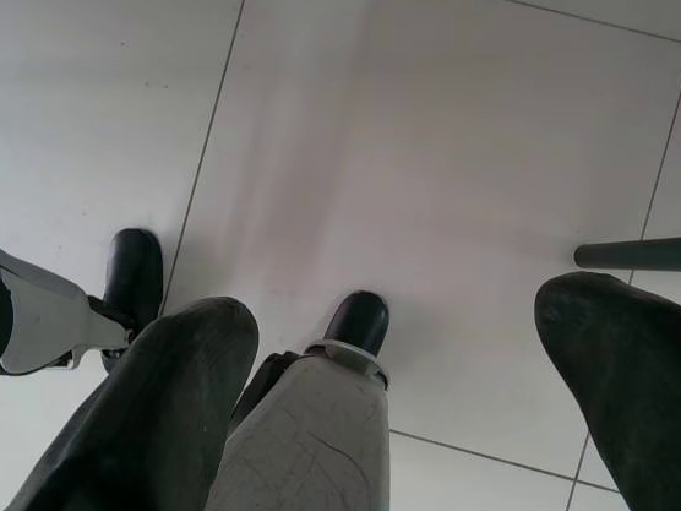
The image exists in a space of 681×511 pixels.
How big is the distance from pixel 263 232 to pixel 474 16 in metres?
0.39

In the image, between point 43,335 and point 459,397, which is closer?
point 43,335

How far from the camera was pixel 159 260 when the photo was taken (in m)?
0.65

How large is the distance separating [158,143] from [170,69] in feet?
0.33

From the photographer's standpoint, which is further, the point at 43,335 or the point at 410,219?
the point at 410,219

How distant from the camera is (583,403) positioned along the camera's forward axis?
87mm

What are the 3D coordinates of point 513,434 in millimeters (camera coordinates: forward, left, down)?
(614, -221, 227)

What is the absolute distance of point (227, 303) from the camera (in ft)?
0.32

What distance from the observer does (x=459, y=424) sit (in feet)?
2.03

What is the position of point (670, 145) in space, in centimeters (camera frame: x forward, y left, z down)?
(59.7, -41.4, -13.9)

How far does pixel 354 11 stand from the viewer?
63.9 centimetres

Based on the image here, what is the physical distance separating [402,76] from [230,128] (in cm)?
23.4

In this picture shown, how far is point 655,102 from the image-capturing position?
1.995ft

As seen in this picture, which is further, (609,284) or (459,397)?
(459,397)

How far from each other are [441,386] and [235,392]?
1.841 feet

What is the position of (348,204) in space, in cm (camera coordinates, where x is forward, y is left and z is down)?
(63.2, -1.1, -6.7)

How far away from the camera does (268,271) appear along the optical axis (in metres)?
0.63

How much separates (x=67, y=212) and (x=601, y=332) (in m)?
0.70

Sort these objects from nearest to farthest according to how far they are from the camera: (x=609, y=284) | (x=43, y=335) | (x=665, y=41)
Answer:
(x=609, y=284)
(x=43, y=335)
(x=665, y=41)

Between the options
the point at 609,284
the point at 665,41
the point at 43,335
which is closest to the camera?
the point at 609,284

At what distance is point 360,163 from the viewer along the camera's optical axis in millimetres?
633

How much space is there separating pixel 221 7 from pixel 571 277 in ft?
2.25

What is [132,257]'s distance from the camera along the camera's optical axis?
25.22 inches
